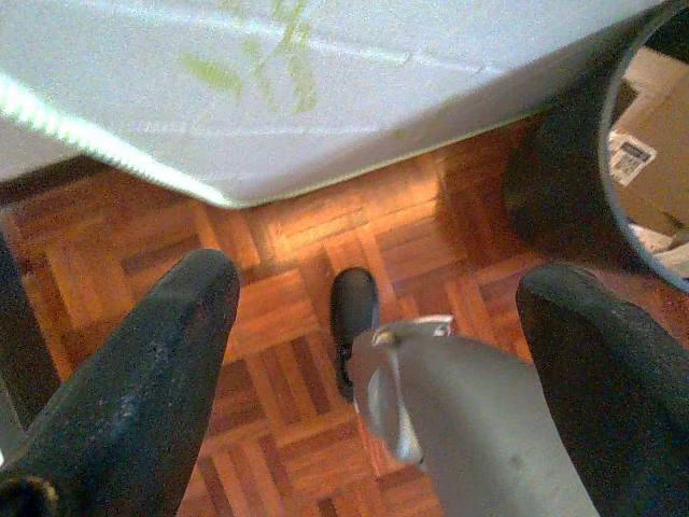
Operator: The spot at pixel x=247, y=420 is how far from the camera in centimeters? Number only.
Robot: 65.3
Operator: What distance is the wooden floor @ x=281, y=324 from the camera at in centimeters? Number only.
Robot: 64.9
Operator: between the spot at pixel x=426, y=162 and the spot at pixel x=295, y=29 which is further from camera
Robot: spot at pixel x=426, y=162
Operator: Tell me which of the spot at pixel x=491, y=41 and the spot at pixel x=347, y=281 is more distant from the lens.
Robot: spot at pixel x=347, y=281
